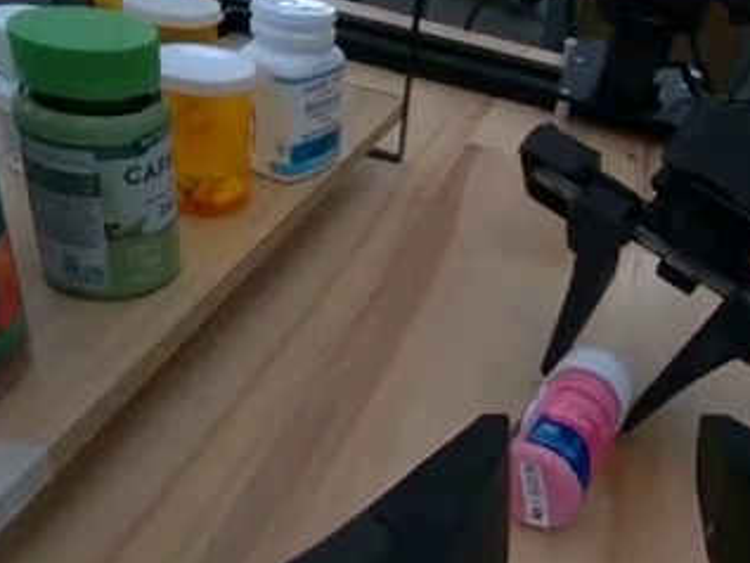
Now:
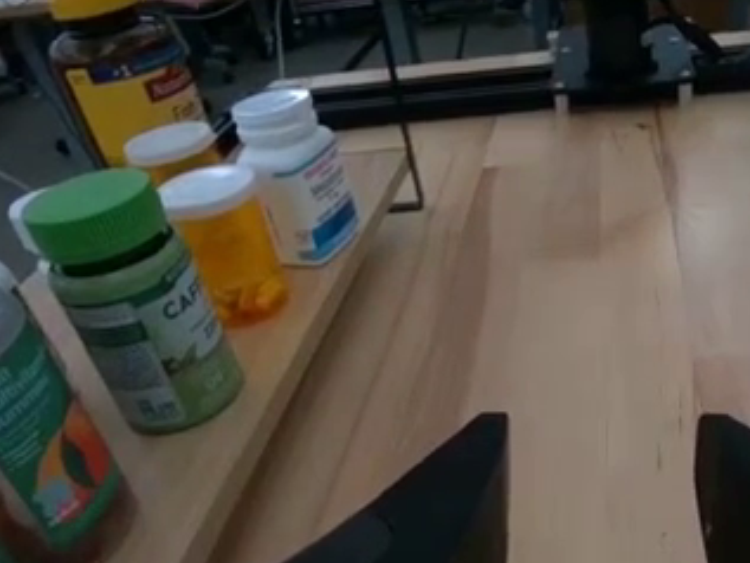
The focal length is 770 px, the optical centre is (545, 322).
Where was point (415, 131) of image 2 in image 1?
[415, 85]
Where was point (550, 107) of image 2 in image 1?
[548, 108]
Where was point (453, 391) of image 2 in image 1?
[385, 343]
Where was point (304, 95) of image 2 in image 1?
[330, 11]
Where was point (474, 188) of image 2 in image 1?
[455, 159]
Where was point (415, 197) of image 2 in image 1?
[396, 148]
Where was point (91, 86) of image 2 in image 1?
out of view
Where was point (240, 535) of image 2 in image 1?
[124, 425]
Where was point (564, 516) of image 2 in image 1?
hidden
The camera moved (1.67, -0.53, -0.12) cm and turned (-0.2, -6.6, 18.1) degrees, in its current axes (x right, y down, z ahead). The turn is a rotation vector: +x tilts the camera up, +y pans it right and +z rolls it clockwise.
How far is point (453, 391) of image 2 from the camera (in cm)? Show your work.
In image 1: (385, 343)
Lens distortion: small
Without the rotation = (385, 343) rotated by (0.2, 6.6, -18.1) degrees = (488, 374)
Disparity in x = 488 - 453 = 35 px
Pixels from centre = 488 - 545 = -57 px
Depth = (focal length × move right - pixels from centre × move ahead) / disparity = (770 × 1.67 - (-57) × (-0.12)) / 35 = (1285.9 - 6.84) / 35 = 1279.06 / 35 = 36.5 cm
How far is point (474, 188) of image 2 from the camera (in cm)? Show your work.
In image 1: (455, 159)
Lens distortion: small
Without the rotation = (455, 159) rotated by (0.2, 6.6, -18.1) degrees = (497, 180)
Disparity in x = 497 - 474 = 23 px
Pixels from centre = 497 - 545 = -48 px
Depth = (focal length × move right - pixels from centre × move ahead) / disparity = (770 × 1.67 - (-48) × (-0.12)) / 23 = (1285.9 - 5.76) / 23 = 1280.14 / 23 = 55.7 cm
